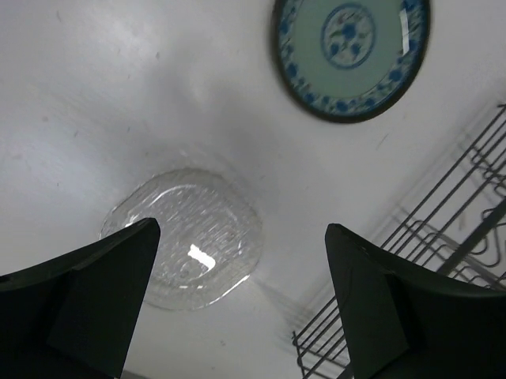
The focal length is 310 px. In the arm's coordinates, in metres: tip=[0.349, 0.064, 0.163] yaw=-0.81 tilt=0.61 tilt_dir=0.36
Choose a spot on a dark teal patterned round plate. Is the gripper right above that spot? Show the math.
Dark teal patterned round plate: at (350, 55)
Where the gripper would land: (204, 159)
Error right in the image ≈ 0.135 m
Error up in the image ≈ 0.092 m
Image right, in the arm's axes = (cos(yaw), sin(yaw)) = (cos(-0.81), sin(-0.81)) = (0.689, -0.724)
Image up, in the arm's axes = (-sin(yaw), cos(yaw)) = (0.724, 0.689)
Move = error right × image right + error up × image up = 0.135 × (0.689, -0.724) + 0.092 × (0.724, 0.689) = (0.160, -0.034) m
New position = tip + move = (0.349, 0.064) + (0.160, -0.034) = (0.509, 0.030) m
Distance to move = √(0.160² + (-0.034)²) = 0.164 m
Lined up (within 0.02 m)? 0.164 ≥ 0.02, so no
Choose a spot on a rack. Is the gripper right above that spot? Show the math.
Rack: at (447, 228)
Where the gripper would land: (204, 159)
Error right in the image ≈ 0.303 m
Error up in the image ≈ -0.104 m
Image right, in the arm's axes = (cos(yaw), sin(yaw)) = (cos(-0.81), sin(-0.81)) = (0.689, -0.724)
Image up, in the arm's axes = (-sin(yaw), cos(yaw)) = (0.724, 0.689)
Move = error right × image right + error up × image up = 0.303 × (0.689, -0.724) + (-0.104) × (0.724, 0.689) = (0.133, -0.291) m
New position = tip + move = (0.349, 0.064) + (0.133, -0.291) = (0.482, -0.227) m
Distance to move = √(0.133² + (-0.291)²) = 0.320 m
Lined up (within 0.02 m)? 0.320 ≥ 0.02, so no
